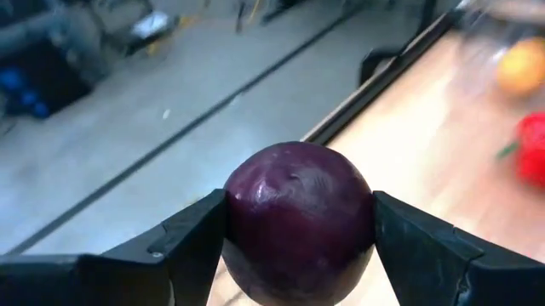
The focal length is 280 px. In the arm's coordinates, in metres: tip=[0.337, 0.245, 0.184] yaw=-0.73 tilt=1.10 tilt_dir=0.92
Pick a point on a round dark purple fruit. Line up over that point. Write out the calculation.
Round dark purple fruit: at (298, 216)
Spot straight below the gripper: (300, 204)
Error right in the picture ~ 0.000 m
Error up in the picture ~ -0.015 m
Picture right, in the arm's axes = (cos(yaw), sin(yaw)) = (cos(-0.73), sin(-0.73)) = (0.745, -0.667)
Picture up, in the arm's axes = (-sin(yaw), cos(yaw)) = (0.667, 0.745)
Move = error right * picture right + error up * picture up = 0.000 * (0.745, -0.667) + (-0.015) * (0.667, 0.745) = (-0.010, -0.011) m
Goal = tip + move = (0.337, 0.245) + (-0.010, -0.011) = (0.327, 0.234) m
Length of the move = sqrt((-0.010)**2 + (-0.011)**2) = 0.015 m
Lined up before the move (within 0.02 m)? 0.015 < 0.02, so yes
